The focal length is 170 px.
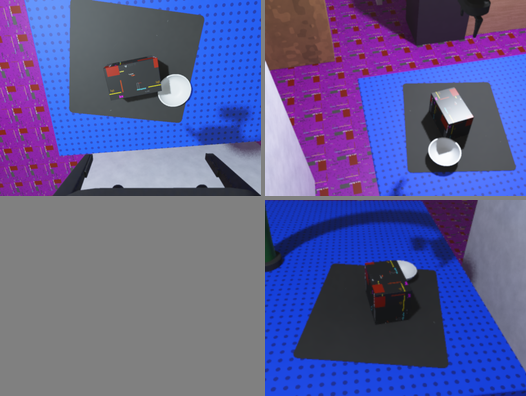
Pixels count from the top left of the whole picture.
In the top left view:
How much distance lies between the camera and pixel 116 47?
0.433 m

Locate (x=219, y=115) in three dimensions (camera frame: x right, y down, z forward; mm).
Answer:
(263, 53, 499)

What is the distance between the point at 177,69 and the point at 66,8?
0.317 meters

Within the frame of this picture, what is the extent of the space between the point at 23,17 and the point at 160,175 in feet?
3.842

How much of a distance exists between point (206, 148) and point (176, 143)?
20.89 inches

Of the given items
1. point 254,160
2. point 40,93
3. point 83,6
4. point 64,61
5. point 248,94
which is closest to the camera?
point 83,6

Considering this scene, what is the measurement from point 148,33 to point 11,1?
3.315ft

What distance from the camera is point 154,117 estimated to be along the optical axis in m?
0.494

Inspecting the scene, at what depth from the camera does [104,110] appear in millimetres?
483

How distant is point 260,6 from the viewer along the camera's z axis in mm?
414

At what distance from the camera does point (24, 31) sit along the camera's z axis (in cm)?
103.1

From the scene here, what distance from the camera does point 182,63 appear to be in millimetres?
449

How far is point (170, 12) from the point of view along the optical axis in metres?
0.412

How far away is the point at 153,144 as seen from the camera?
522mm

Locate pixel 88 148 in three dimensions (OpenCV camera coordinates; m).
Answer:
(-0.130, 0.157, 0.520)

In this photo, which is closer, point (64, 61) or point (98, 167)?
point (64, 61)

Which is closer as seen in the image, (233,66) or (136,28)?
(136,28)
